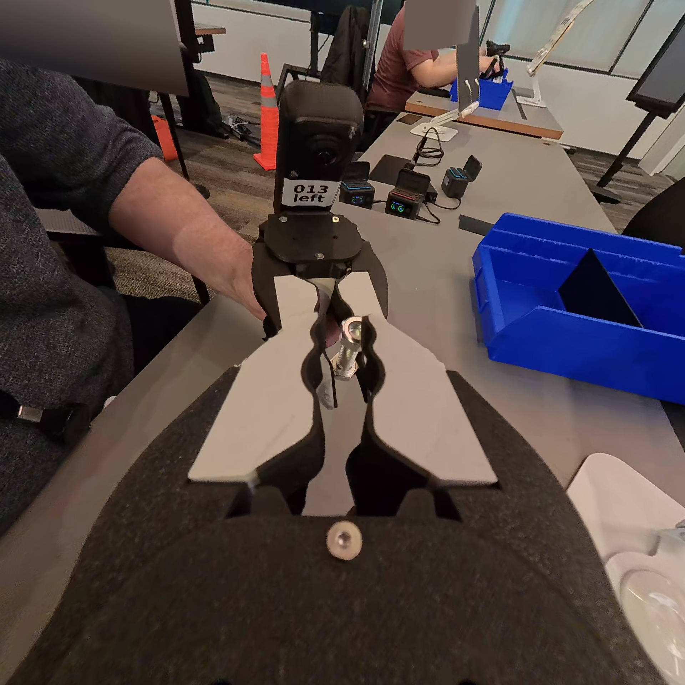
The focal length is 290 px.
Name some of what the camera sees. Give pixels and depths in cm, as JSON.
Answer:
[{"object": "blue bin", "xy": [578, 333], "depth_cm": 29.4}, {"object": "nut", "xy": [352, 330], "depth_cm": 14.8}]

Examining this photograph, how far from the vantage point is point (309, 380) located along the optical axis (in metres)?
0.092

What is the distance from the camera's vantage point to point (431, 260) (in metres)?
0.501

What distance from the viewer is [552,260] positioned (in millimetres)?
441

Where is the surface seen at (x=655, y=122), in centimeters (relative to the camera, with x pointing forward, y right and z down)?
(347.3, 378.8, -265.4)

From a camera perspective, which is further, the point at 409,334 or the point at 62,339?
the point at 409,334

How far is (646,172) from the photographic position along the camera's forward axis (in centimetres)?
362.2

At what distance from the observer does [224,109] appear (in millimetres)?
3440

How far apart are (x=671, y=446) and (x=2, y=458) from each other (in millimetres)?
592

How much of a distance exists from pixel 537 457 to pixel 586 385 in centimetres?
38.6

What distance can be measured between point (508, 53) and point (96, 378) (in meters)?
5.209

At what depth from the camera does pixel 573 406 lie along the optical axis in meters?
0.332

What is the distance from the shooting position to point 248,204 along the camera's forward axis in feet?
6.702

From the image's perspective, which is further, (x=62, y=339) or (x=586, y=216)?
(x=586, y=216)

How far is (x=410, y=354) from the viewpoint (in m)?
0.099

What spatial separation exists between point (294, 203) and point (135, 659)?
0.752ft

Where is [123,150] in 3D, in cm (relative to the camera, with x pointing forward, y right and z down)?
(31.4, -24.0, -21.0)

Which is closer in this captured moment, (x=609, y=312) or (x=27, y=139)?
(x=27, y=139)
